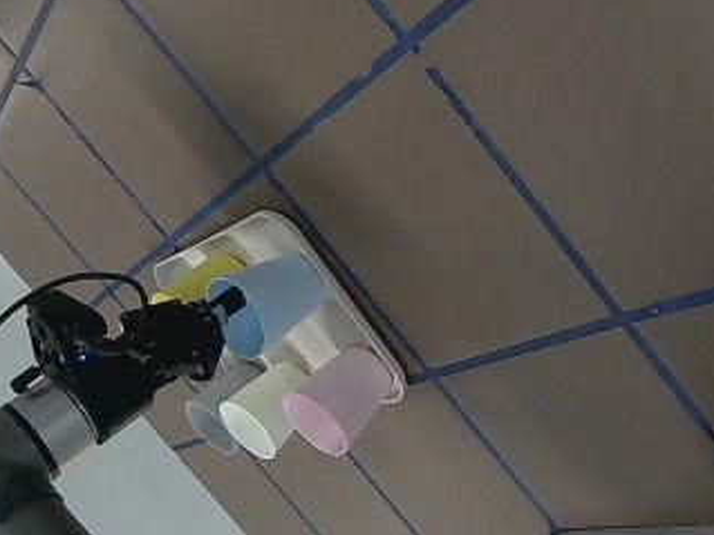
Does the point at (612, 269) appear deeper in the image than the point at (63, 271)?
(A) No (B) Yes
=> (A)
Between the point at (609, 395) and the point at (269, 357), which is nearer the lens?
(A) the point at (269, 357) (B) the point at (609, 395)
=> (B)
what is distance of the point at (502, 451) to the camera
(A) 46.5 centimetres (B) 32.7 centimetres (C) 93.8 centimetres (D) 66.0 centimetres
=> (C)
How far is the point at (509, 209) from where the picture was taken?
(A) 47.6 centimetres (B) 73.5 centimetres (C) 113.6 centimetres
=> (B)
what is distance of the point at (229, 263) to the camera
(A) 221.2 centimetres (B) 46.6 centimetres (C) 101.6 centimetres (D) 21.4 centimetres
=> (C)
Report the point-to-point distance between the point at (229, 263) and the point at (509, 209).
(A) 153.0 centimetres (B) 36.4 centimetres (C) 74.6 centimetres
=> (B)
